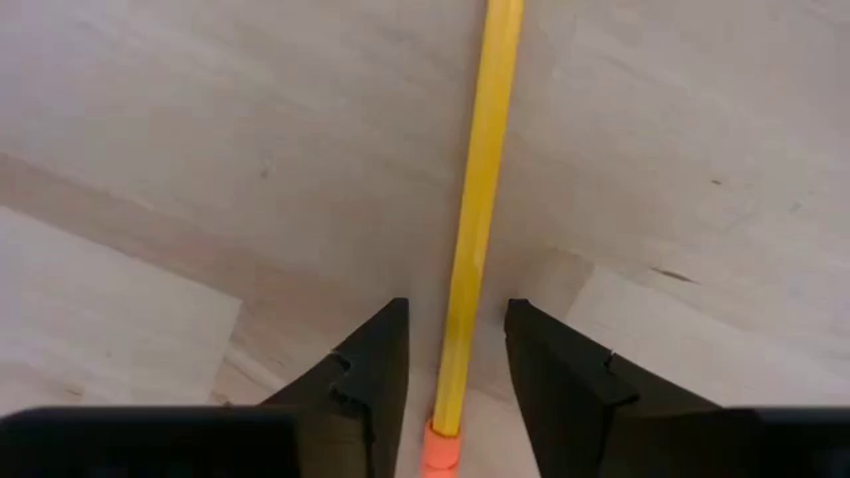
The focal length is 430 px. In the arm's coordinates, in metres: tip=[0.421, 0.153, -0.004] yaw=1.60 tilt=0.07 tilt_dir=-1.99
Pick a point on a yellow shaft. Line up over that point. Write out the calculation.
Yellow shaft: at (458, 298)
Going straight down, the gripper lands at: (462, 315)
Offset right in the picture ≈ -0.002 m
Offset up in the picture ≈ 0.006 m
Picture right, in the arm's axes = (cos(yaw), sin(yaw)) = (cos(1.60), sin(1.60)) = (-0.029, 1.000)
Picture up, in the arm's axes = (-sin(yaw), cos(yaw)) = (-1.000, -0.029)
Move = offset right × picture right + offset up × picture up = -0.002 × (-0.029, 1.000) + 0.006 × (-1.000, -0.029) = (-0.006, -0.002) m
New position = tip + move = (0.421, 0.153) + (-0.006, -0.002) = (0.415, 0.151) m
Length of the move = √((-0.006)² + (-0.002)²) = 0.006 m
Lined up to begin with (within 0.02 m)? 0.006 < 0.02, so yes
